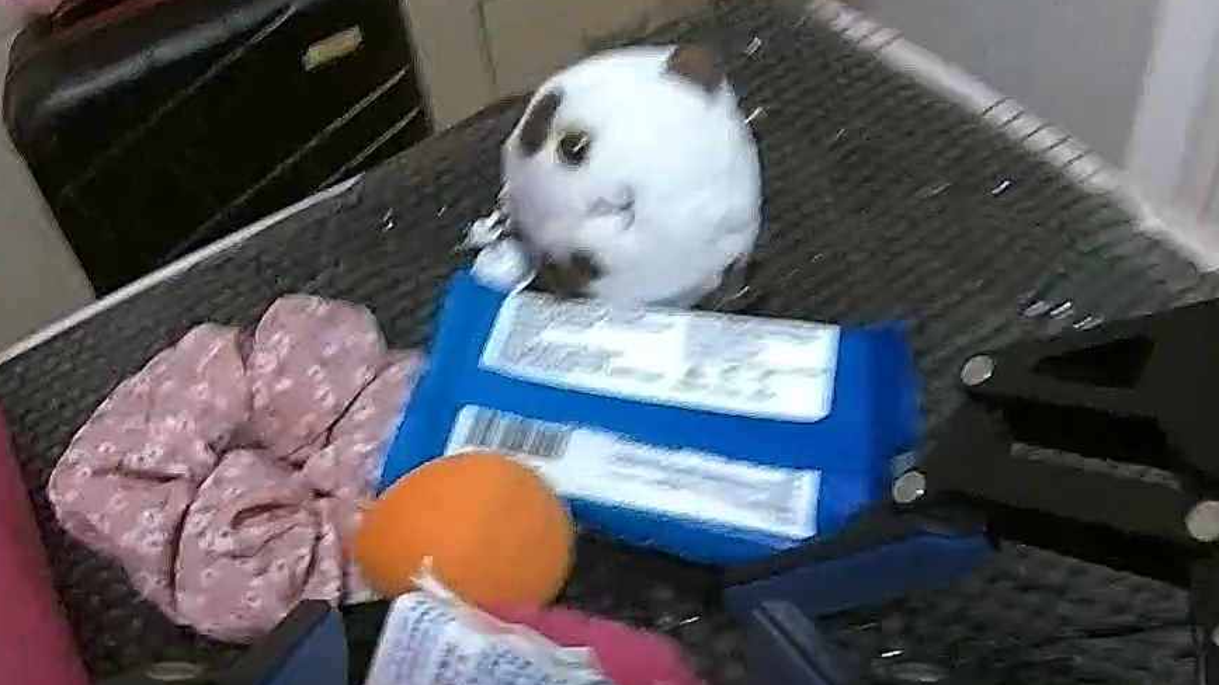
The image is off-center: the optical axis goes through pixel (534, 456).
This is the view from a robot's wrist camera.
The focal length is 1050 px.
> Measured from the camera, what are the coordinates of the white plush toy along x right, y up, z forward? Please use meters.
(0.024, 0.047, 0.263)
